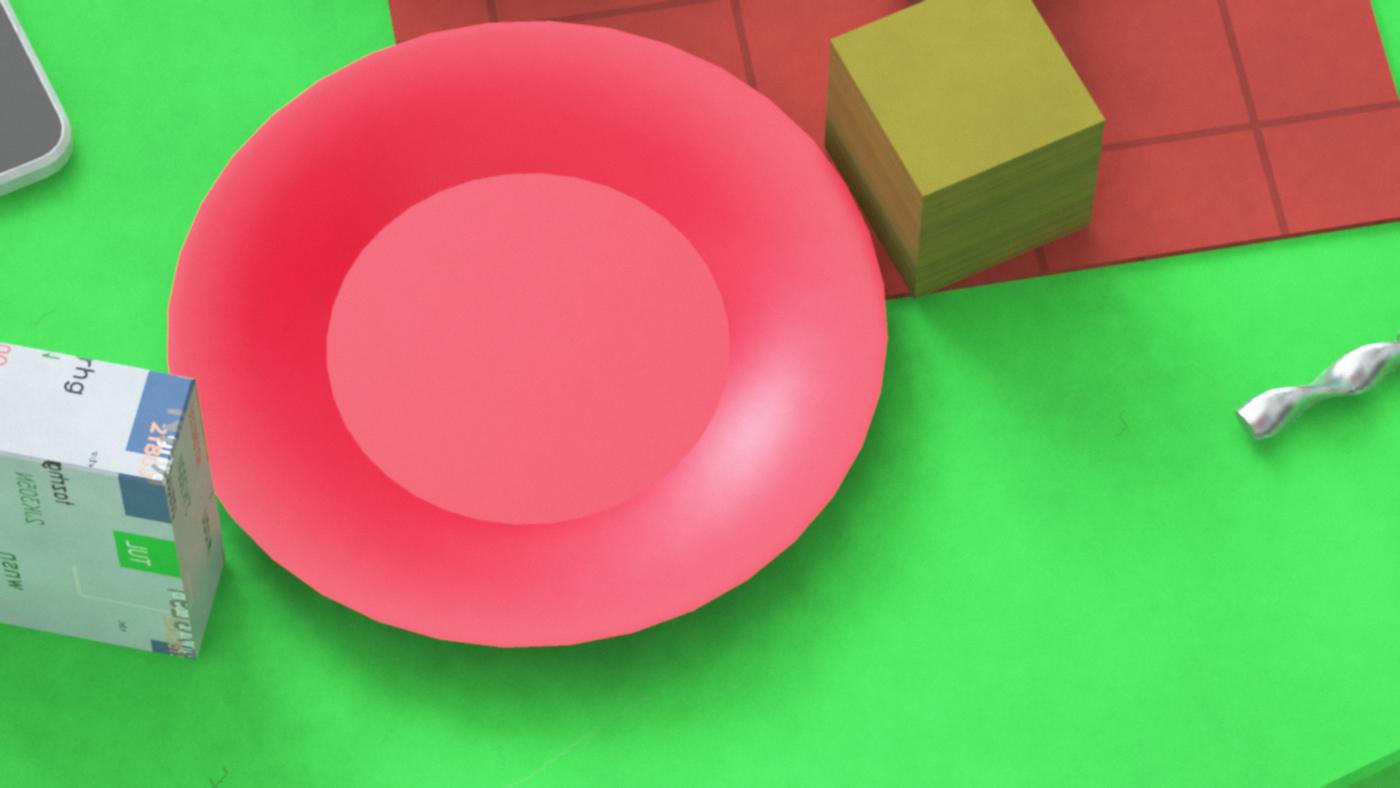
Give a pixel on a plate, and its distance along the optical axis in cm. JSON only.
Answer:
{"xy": [528, 333], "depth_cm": 119.9}

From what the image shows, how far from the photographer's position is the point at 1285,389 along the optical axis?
46.84 inches

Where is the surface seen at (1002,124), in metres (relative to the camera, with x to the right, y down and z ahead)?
(0.070, -0.063, 1.177)

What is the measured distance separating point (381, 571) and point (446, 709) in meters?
0.035

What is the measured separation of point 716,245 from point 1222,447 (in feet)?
0.424

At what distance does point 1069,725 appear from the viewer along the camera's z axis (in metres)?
1.158

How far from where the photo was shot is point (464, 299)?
3.950ft

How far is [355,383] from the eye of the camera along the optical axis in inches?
46.95

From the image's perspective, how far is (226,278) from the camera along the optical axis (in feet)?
3.925

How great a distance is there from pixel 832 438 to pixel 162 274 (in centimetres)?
16.9

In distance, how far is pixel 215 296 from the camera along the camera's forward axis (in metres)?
1.193

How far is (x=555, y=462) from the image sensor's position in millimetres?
1183

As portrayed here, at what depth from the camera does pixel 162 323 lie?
1.207m

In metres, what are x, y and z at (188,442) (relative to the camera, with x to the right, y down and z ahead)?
(-0.112, 0.011, 1.106)

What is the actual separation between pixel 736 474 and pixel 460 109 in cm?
11.9
